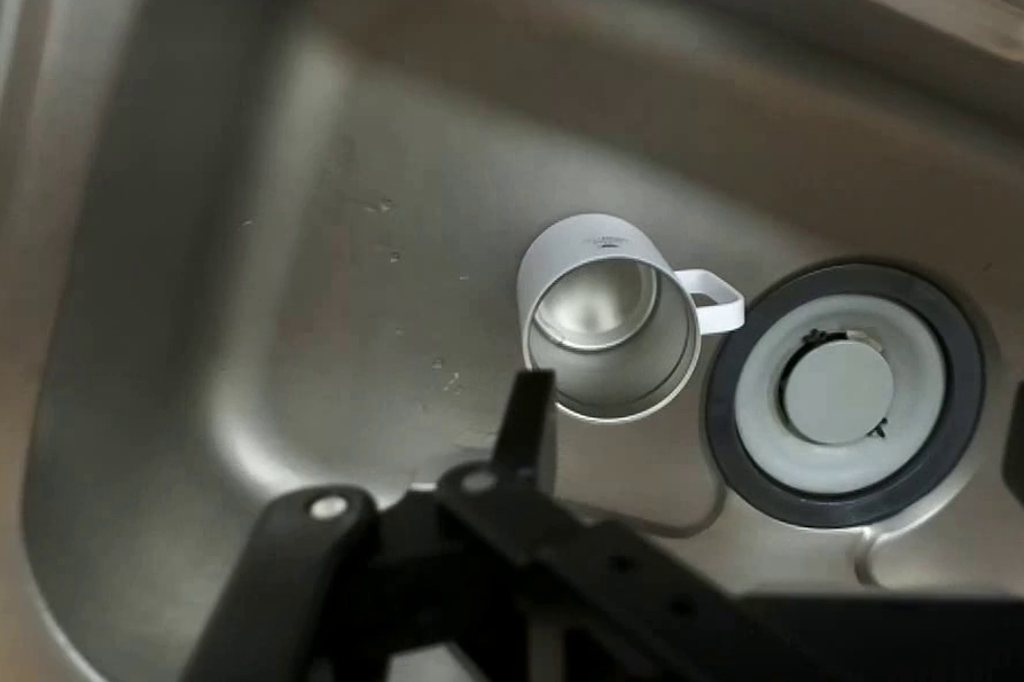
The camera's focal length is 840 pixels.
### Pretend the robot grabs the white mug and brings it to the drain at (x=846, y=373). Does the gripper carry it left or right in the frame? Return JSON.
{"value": "right"}

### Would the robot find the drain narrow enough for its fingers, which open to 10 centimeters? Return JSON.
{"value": false}

